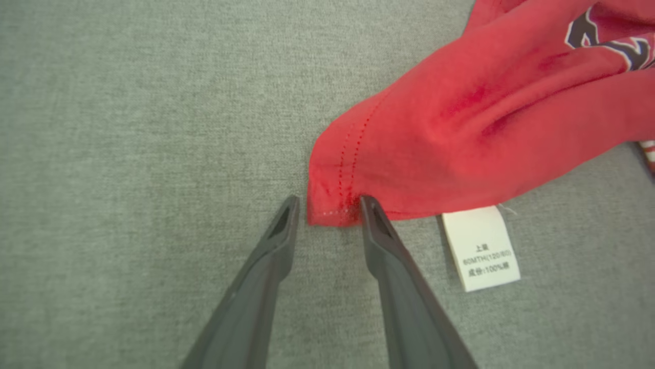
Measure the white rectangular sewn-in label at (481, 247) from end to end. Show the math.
Real size ~ 3.2 cm
Endpoints: (470, 210), (493, 286)
Size in pixels = sqrt((493 - 470)**2 + (286 - 210)**2) = 79 px
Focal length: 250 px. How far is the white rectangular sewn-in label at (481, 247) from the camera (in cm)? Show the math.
Distance = focal length * real size / size in pixels = 250 * 3.2 / 79 = 10.1 cm
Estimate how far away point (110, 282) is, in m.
0.079
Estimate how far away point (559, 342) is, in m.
0.102
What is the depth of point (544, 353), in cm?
10.0
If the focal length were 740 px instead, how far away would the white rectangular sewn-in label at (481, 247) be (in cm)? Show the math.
Distance = focal length * real size / size in pixels = 740 * 3.2 / 79 = 30.0 cm
